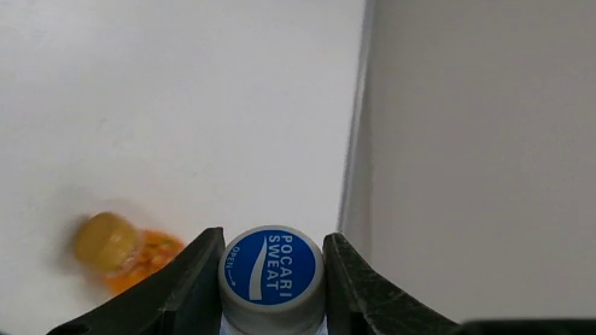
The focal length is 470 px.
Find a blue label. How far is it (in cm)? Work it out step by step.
Pixel: (272, 263)
Edges: (225, 266), (315, 266)
Size in pixels = 315 − 225 = 90 px
Real size ≈ 2.4 cm
Depth = focal length × real size ÷ size in pixels = 470 × 2.4 ÷ 90 = 12.5 cm
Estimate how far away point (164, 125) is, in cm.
37.6
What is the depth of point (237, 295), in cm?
11.7
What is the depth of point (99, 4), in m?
0.313
